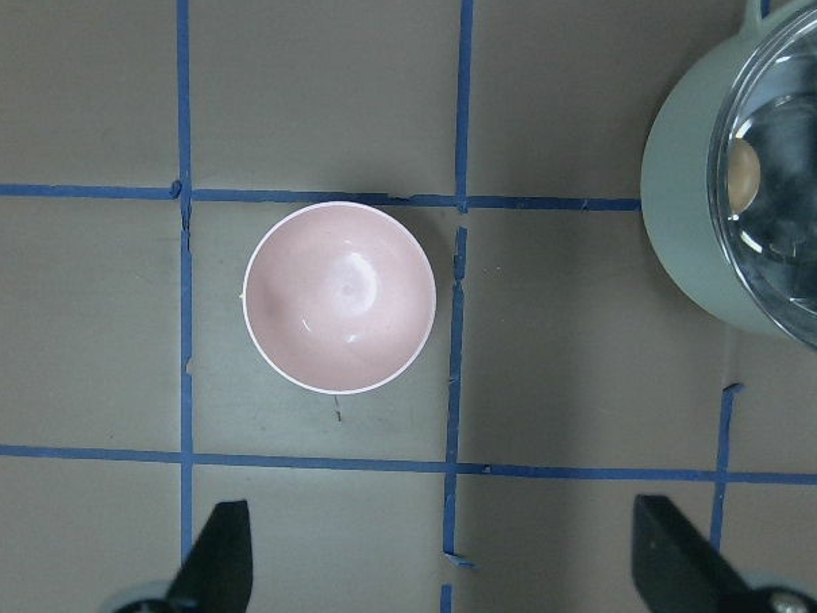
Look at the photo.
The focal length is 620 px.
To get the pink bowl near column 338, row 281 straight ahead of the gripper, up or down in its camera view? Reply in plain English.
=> Move up in the image.
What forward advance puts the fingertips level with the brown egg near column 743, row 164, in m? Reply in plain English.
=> 0.329 m in the pointing direction.
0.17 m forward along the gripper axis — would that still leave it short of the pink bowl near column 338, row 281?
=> yes
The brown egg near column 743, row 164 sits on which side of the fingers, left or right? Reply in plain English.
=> The answer is right.
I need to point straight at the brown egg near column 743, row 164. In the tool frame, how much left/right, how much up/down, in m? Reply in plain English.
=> It's 0.258 m to the right and 0.120 m up.
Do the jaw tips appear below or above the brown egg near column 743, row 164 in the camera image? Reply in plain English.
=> In the camera image, the jaw tips are below the brown egg near column 743, row 164.
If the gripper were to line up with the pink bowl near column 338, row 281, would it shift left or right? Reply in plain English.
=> From what I can see, left.
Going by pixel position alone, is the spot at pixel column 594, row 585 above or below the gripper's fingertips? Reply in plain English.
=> In the photo, the spot at pixel column 594, row 585 is below the gripper's fingertips.
